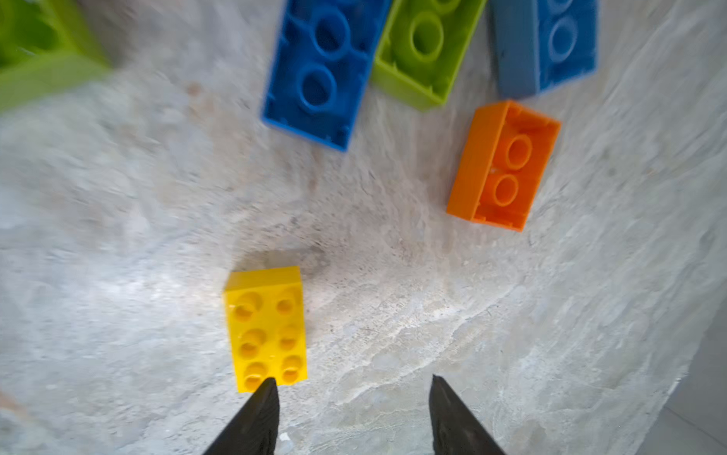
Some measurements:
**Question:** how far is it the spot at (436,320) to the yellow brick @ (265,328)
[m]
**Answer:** The vector from the spot at (436,320) to the yellow brick @ (265,328) has a length of 0.102 metres.

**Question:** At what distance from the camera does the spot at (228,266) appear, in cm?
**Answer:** Looking through the camera, the spot at (228,266) is about 11.6 centimetres away.

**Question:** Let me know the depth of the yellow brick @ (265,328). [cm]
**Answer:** The z-distance from the camera to the yellow brick @ (265,328) is 10.7 centimetres.

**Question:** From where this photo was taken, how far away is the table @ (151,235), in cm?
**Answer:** The camera sees the table @ (151,235) at a depth of 10.4 centimetres.

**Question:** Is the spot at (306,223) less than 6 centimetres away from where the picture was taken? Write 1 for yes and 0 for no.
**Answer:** 0

